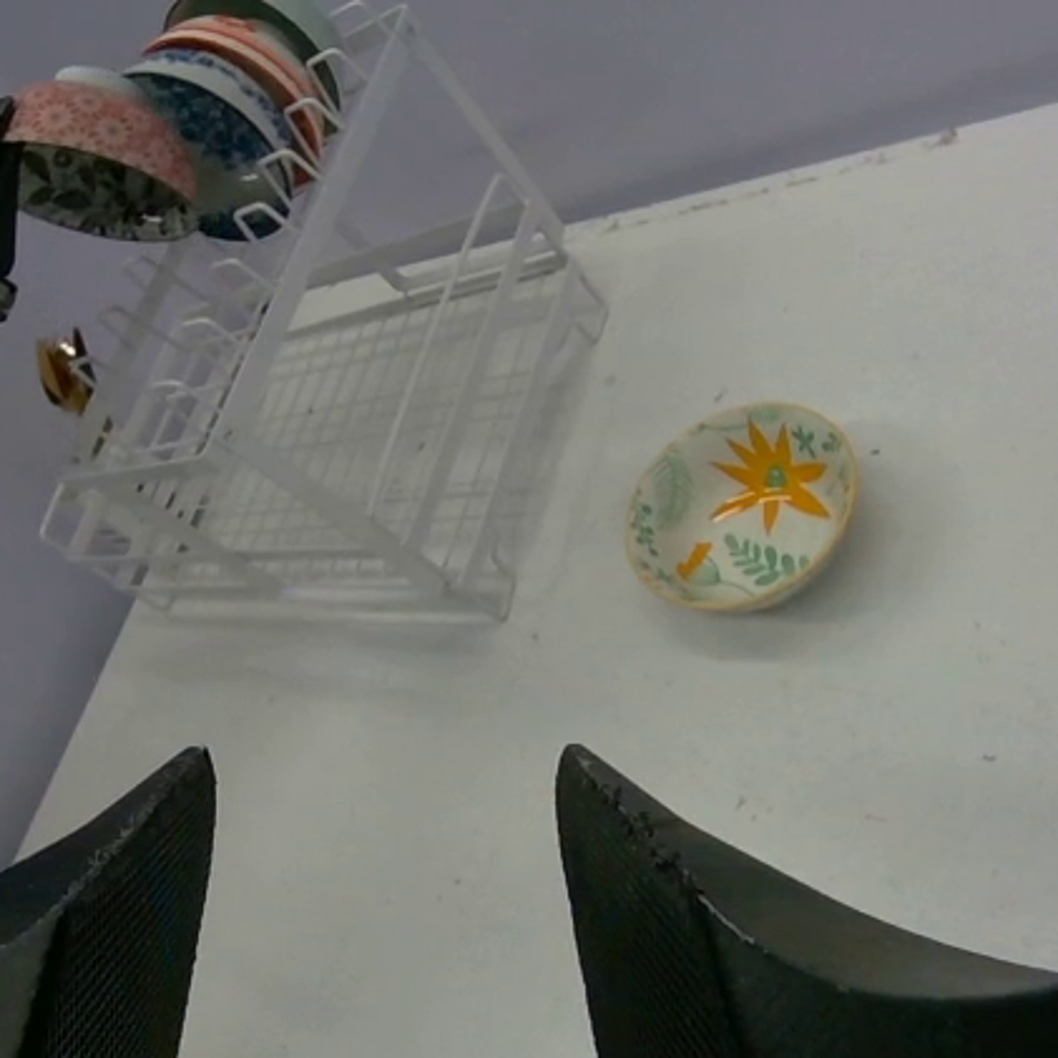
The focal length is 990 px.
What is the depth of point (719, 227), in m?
0.67
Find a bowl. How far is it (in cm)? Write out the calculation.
Pixel: (742, 508)
Edge pixels: (629, 507), (853, 507)
Size in pixels = 853 - 629 = 224 px
Actual size ≈ 11.3 cm
Distance from the camera = focal length × actual size / size in pixels = 990 × 11.3 / 224 = 49.9 cm
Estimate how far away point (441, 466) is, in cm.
58.6
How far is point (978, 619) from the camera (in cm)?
45.0
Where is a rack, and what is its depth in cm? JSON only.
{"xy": [340, 446], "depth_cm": 84.2}
